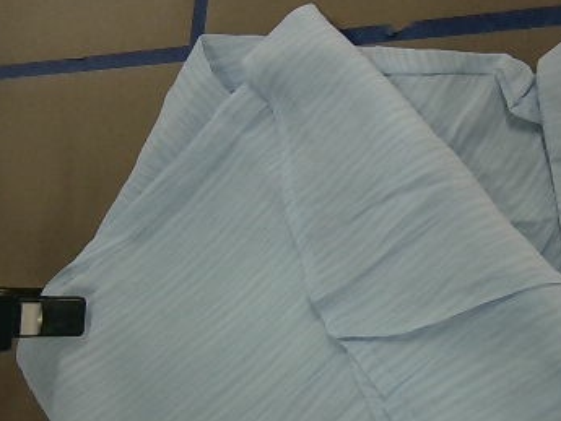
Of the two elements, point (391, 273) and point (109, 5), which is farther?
point (109, 5)

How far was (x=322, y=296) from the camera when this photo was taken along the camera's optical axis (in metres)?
0.371

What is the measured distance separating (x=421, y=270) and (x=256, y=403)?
109mm

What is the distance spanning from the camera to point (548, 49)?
1.141 ft

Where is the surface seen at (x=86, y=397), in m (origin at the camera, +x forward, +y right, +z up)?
(0.432, -0.109, -0.106)

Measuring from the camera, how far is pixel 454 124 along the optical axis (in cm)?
36.1

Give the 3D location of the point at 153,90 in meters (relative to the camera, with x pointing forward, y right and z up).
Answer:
(0.462, -0.075, 0.071)

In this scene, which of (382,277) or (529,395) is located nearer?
(529,395)

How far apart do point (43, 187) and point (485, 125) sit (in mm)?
283

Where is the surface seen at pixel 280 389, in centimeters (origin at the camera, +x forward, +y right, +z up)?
(37.3, 0.0, -8.9)

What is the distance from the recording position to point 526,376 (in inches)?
12.47

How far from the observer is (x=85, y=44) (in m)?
0.497

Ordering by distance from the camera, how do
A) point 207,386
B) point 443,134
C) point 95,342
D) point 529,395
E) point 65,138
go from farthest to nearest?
1. point 65,138
2. point 95,342
3. point 207,386
4. point 443,134
5. point 529,395

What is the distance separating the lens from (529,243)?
328 mm

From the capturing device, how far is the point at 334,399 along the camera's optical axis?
35.9cm

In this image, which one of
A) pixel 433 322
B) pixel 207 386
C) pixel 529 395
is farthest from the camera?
pixel 207 386

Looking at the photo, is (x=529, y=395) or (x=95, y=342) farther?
(x=95, y=342)

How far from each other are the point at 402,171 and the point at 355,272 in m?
0.054

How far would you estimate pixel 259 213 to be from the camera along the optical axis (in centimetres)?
40.2

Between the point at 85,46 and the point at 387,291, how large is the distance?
266mm

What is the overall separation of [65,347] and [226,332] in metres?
0.109

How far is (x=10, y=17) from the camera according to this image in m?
0.539

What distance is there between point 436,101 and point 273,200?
0.323 feet
